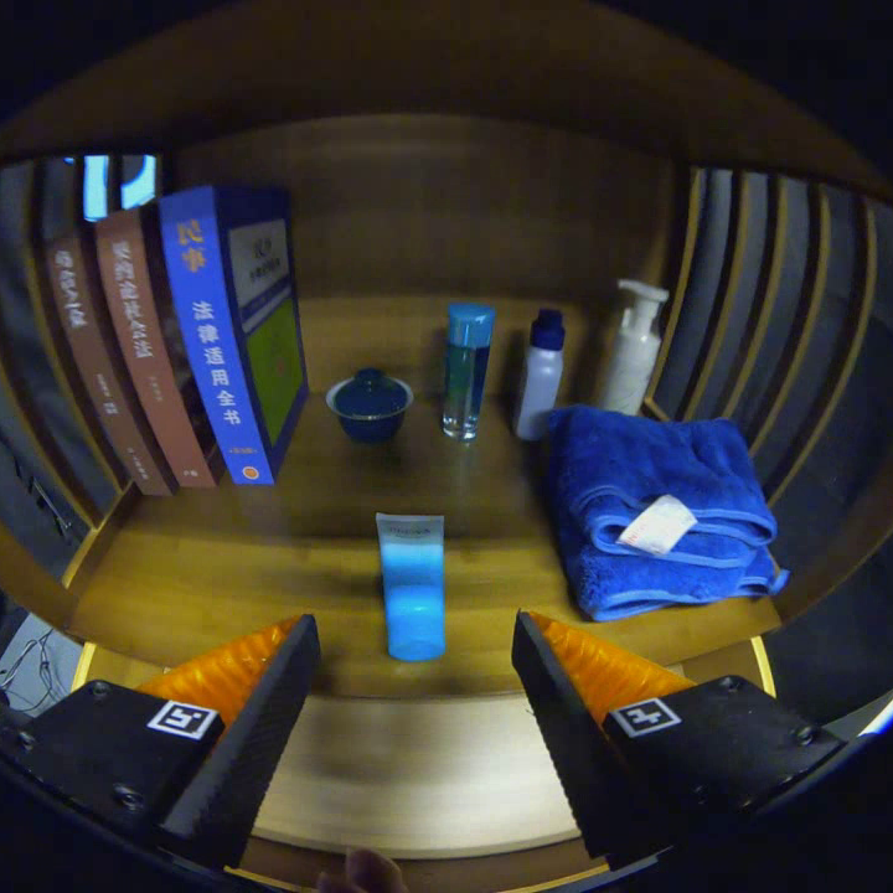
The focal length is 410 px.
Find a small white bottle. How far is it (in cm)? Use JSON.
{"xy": [540, 376], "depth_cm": 33.1}
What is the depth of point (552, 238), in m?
0.323
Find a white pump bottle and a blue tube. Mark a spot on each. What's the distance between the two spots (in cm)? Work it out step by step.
White pump bottle: at (634, 345), depth ≈ 31.2 cm
Blue tube: at (412, 586), depth ≈ 22.1 cm
Gap in the image plane ≈ 27.9 cm
Depth gap = 31.2 - 22.1 = 9.1 cm
Straight-line distance = √(gap in the image plane² + depth gap²) = √(27.9² + 9.1²) = 29.3 cm
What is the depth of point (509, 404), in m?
0.442
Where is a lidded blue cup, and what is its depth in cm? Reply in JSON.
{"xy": [370, 404], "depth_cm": 33.5}
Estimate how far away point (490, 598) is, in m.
0.241
